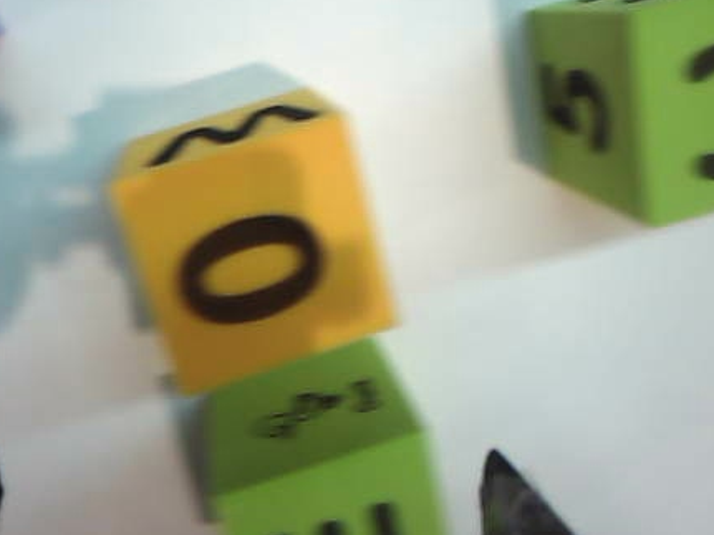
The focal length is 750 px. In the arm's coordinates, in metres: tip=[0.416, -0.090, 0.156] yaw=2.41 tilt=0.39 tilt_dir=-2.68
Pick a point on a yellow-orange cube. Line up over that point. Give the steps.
Yellow-orange cube: at (254, 250)
Going straight down, the gripper lands at: (221, 310)
Offset right in the picture ≈ 0.006 m
Offset up in the picture ≈ 0.014 m
Picture right, in the arm's axes = (cos(yaw), sin(yaw)) = (cos(2.41), sin(2.41)) = (-0.744, 0.668)
Picture up, in the arm's axes = (-sin(yaw), cos(yaw)) = (-0.668, -0.744)
Move = offset right · picture right + offset up · picture up = 0.006 · (-0.744, 0.668) + 0.014 · (-0.668, -0.744) = (-0.014, -0.006) m
New position = tip + move = (0.416, -0.090) + (-0.014, -0.006) = (0.402, -0.096) m
Length of the move = √((-0.014)² + (-0.006)²) = 0.015 m
Lined up already (within 0.02 m)? 0.015 < 0.02, so yes
